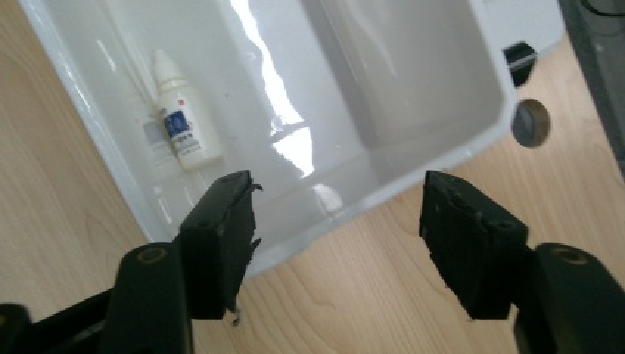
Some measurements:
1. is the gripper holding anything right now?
No, it's empty
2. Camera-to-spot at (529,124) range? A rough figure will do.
About 13 in.
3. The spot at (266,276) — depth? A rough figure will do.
About 10 in.
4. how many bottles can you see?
There is one bottle.
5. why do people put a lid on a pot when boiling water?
The lid traps heat, so the water boils faster.
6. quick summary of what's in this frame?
An open black gripper is over a light wood-look surface, next to a glossy white tray with a small white bottle in it.
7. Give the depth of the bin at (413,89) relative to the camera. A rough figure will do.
About 9 in.
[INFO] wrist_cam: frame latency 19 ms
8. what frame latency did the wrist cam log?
The wrist cam logged a frame latency of 19 ms.
